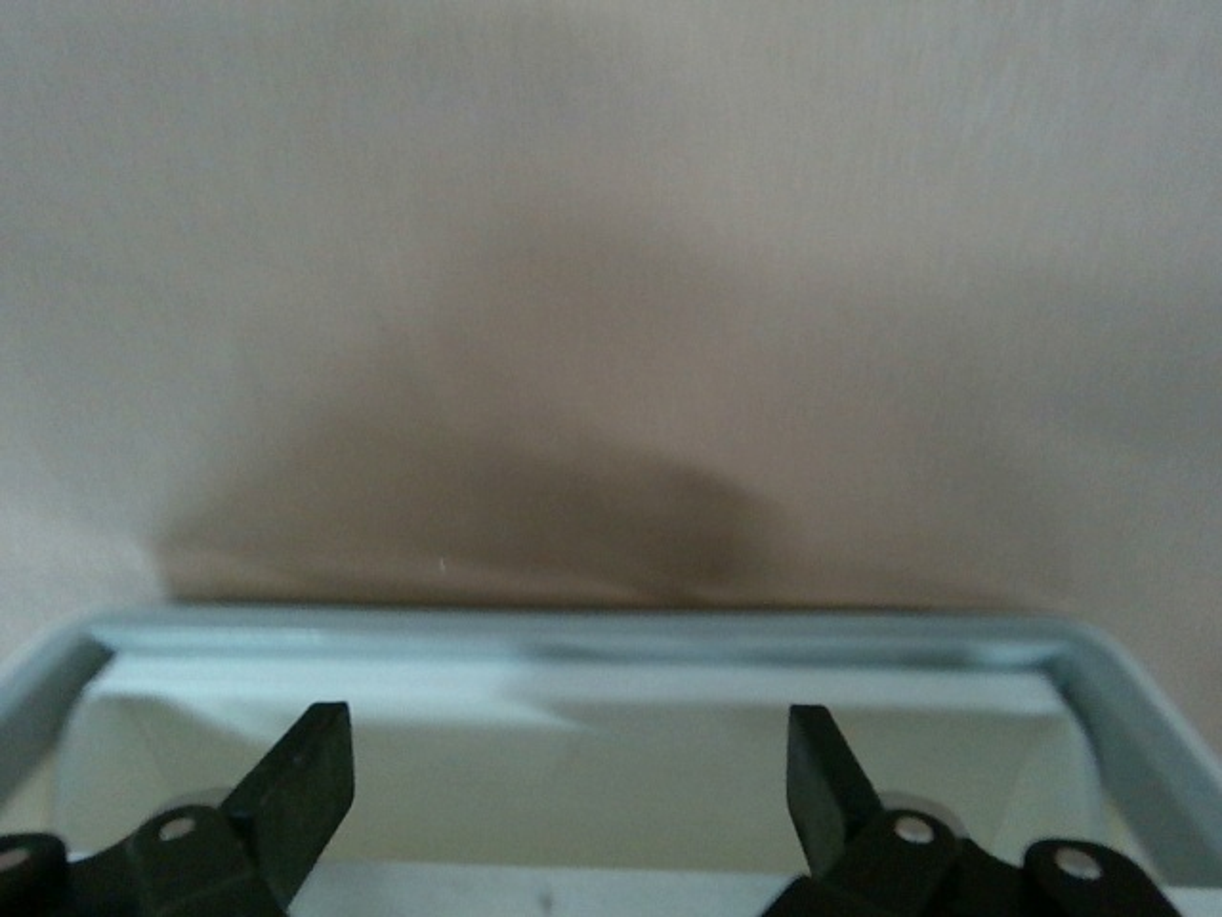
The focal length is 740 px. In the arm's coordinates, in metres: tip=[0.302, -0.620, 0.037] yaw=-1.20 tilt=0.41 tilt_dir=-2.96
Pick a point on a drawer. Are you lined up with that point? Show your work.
Drawer: at (571, 660)
Where the gripper would land: (586, 652)
Error right in the picture ≈ -0.004 m
Error up in the picture ≈ -0.002 m
Picture right, in the arm's axes = (cos(yaw), sin(yaw)) = (cos(-1.20), sin(-1.20)) = (0.362, -0.932)
Picture up, in the arm's axes = (-sin(yaw), cos(yaw)) = (0.932, 0.362)
Move = error right × picture right + error up × picture up = -0.004 × (0.362, -0.932) + (-0.002) × (0.932, 0.362) = (-0.003, 0.003) m
Goal = tip + move = (0.302, -0.620) + (-0.003, 0.003) = (0.299, -0.617) m
Length of the move = √((-0.003)² + 0.003²) = 0.004 m
Lined up (within 0.02 m)? 0.004 < 0.02, so yes
